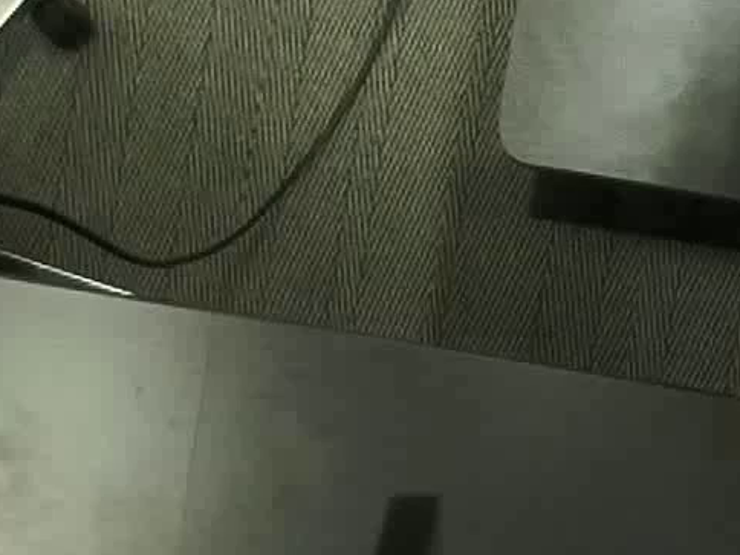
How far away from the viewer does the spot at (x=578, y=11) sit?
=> 576 millimeters
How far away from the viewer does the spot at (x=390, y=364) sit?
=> 682 millimeters
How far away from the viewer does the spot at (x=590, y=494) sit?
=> 654 millimeters
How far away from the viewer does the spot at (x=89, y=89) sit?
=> 1537 millimeters
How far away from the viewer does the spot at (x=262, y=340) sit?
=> 699 millimeters
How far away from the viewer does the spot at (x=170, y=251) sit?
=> 1503 millimeters
